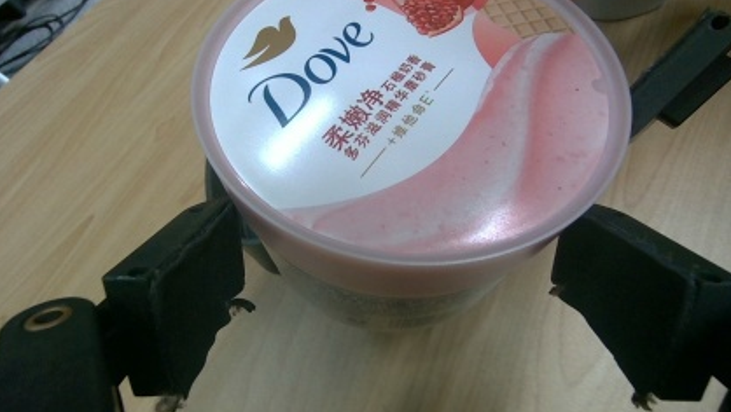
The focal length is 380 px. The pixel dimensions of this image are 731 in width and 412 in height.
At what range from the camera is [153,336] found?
6.1 centimetres

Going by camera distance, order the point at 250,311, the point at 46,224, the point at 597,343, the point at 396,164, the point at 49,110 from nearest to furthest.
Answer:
1. the point at 396,164
2. the point at 597,343
3. the point at 250,311
4. the point at 46,224
5. the point at 49,110

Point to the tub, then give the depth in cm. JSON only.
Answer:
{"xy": [404, 126], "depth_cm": 7.1}

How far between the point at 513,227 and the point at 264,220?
4.2cm

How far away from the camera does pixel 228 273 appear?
83mm

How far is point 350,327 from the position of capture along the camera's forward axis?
0.18 metres

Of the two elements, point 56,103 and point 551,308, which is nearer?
point 551,308

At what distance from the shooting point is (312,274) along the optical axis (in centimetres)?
7.5

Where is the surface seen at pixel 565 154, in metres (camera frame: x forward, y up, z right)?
(0.069, 0.009, 0.037)

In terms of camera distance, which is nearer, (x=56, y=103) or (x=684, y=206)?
(x=684, y=206)

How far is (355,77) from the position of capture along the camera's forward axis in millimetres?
76

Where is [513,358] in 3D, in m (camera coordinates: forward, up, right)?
(0.162, -0.065, 0.063)

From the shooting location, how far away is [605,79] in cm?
7.4

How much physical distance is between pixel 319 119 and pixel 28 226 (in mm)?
279

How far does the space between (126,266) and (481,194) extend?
0.06 meters

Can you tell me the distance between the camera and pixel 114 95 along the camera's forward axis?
0.29m

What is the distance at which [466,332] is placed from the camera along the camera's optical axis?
17.0 centimetres

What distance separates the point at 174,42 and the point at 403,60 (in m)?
0.31
